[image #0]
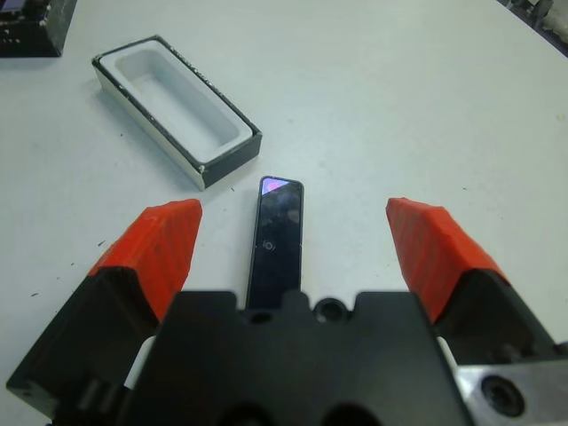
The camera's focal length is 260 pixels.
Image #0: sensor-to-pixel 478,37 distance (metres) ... 0.32
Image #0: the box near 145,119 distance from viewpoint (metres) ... 0.15
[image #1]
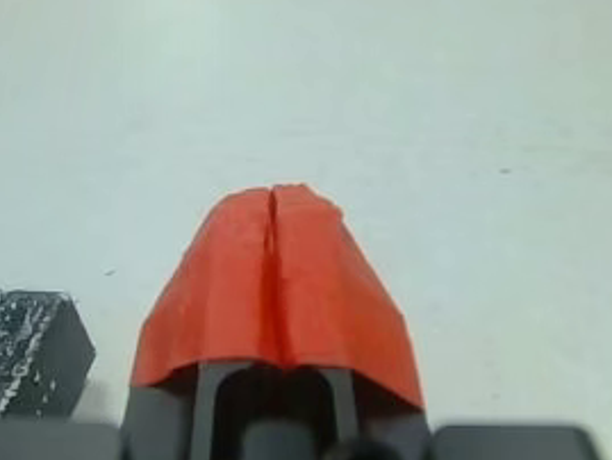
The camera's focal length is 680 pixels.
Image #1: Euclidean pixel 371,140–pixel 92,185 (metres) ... 0.11
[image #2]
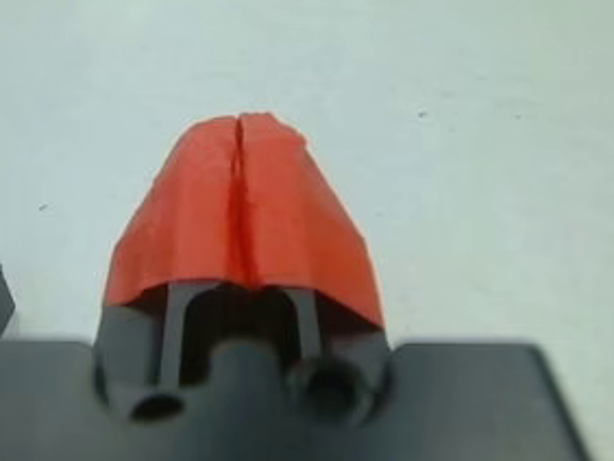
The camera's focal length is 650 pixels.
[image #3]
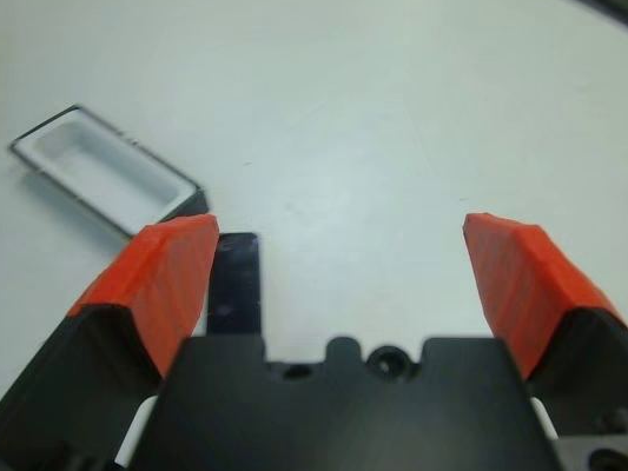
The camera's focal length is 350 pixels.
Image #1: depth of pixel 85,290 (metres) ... 0.22
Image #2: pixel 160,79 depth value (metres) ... 0.27
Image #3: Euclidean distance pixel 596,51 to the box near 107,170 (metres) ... 0.49
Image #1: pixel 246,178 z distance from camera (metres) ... 0.26
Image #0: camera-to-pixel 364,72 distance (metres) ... 0.24
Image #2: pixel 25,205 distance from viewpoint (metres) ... 0.21
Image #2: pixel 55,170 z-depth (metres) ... 0.23
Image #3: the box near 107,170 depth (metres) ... 0.23
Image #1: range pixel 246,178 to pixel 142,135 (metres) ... 0.06
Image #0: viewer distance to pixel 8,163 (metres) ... 0.14
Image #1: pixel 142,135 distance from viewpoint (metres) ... 0.29
